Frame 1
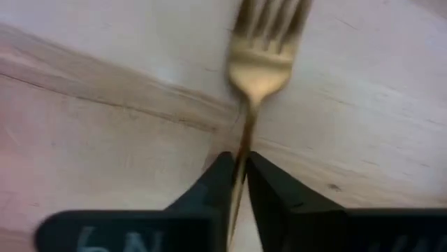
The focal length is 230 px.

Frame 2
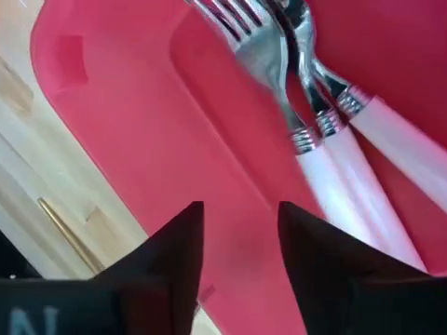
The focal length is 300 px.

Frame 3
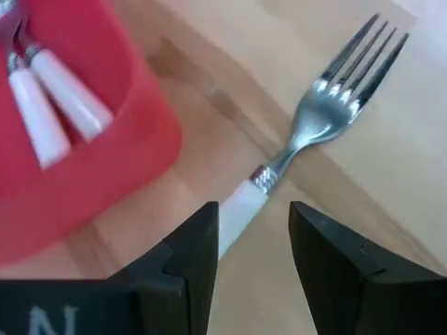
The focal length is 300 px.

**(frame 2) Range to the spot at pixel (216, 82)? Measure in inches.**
5.9

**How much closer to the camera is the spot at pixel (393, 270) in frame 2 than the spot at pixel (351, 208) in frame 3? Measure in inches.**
2.6

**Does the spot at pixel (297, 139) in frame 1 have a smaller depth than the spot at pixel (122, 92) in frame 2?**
Yes

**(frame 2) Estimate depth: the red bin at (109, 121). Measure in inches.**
4.9

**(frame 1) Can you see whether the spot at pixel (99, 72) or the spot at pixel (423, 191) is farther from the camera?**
spot at pixel (423, 191)

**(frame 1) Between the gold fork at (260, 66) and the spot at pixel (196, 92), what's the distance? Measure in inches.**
1.1

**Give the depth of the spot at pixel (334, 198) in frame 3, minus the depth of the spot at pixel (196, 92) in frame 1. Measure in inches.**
1.2

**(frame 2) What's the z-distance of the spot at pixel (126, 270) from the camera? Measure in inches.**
2.4

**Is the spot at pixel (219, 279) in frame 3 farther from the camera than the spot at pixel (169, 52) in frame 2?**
No

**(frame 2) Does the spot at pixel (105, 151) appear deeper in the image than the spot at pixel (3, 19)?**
No

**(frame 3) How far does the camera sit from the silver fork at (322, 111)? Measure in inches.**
5.3

